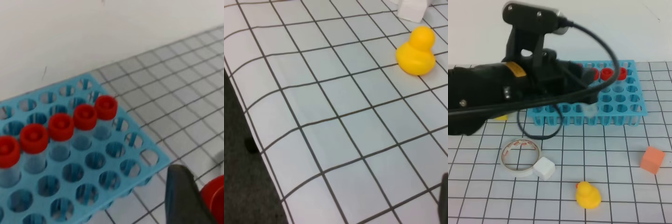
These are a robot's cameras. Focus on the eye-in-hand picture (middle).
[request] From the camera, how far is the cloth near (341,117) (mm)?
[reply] About 275 mm.
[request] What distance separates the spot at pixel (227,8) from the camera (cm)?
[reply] About 34.6 cm.
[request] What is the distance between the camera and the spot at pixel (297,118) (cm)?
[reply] About 26.5 cm.
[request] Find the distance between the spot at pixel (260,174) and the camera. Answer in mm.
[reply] About 925 mm.
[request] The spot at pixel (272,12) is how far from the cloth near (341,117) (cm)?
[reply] About 17.1 cm.
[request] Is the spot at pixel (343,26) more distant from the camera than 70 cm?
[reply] Nope.
